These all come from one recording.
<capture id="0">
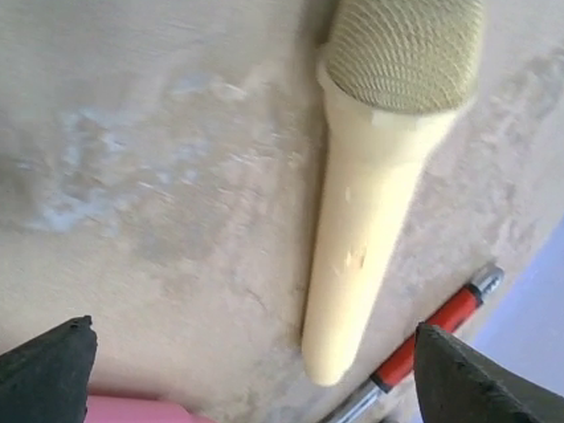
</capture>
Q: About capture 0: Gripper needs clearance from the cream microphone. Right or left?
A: left
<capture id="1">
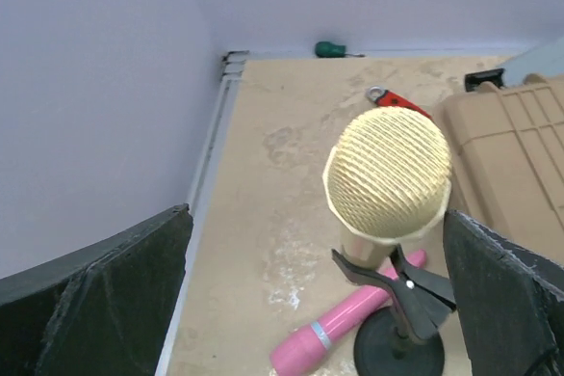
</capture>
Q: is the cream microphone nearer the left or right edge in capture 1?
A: right
